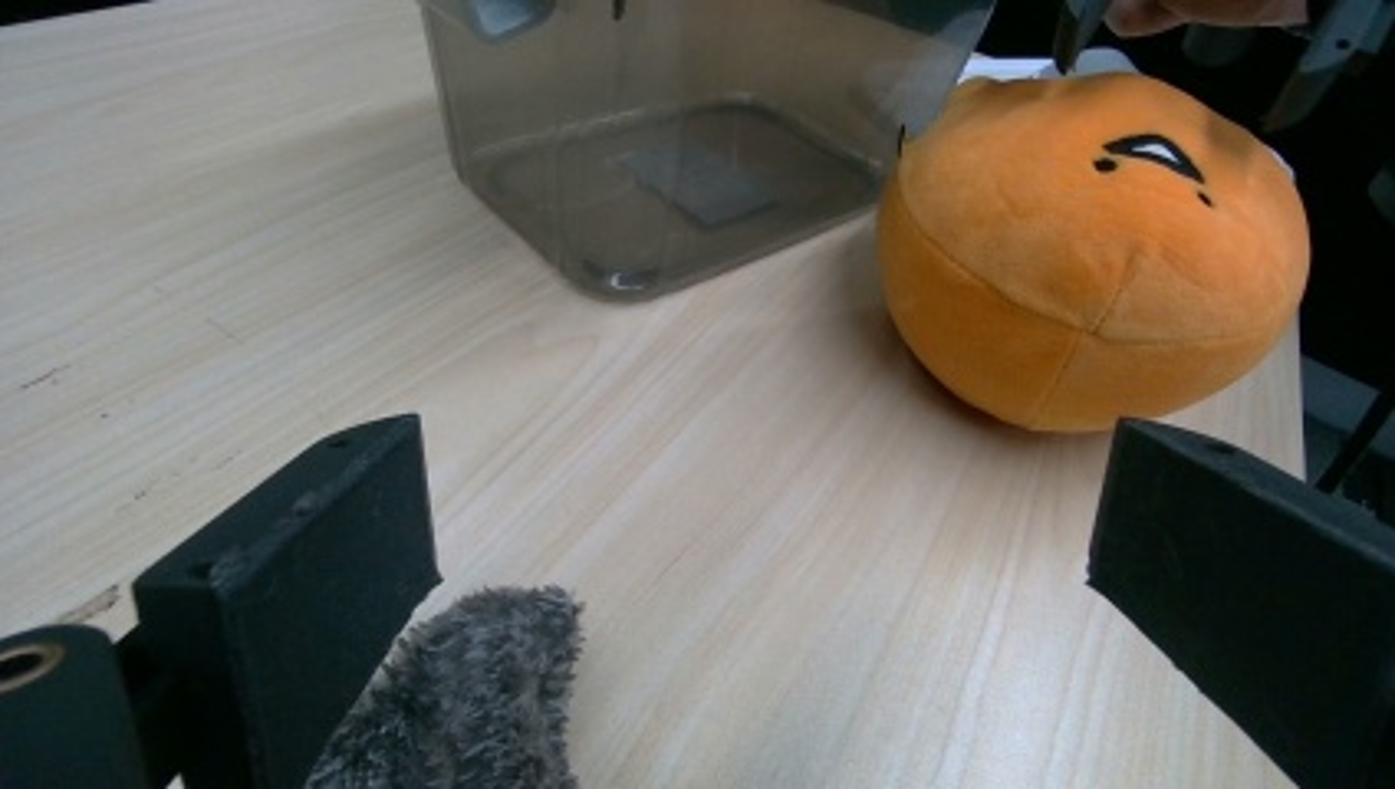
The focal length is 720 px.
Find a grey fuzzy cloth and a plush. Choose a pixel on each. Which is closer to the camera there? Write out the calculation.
Grey fuzzy cloth: at (458, 718), depth ≈ 12.1 cm
Plush: at (1090, 221), depth ≈ 18.4 cm
Comparison: 12.1 < 18.4
Closer to the camera: grey fuzzy cloth
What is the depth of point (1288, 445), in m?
0.264
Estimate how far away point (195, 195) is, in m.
0.279
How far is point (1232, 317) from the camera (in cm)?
18.4
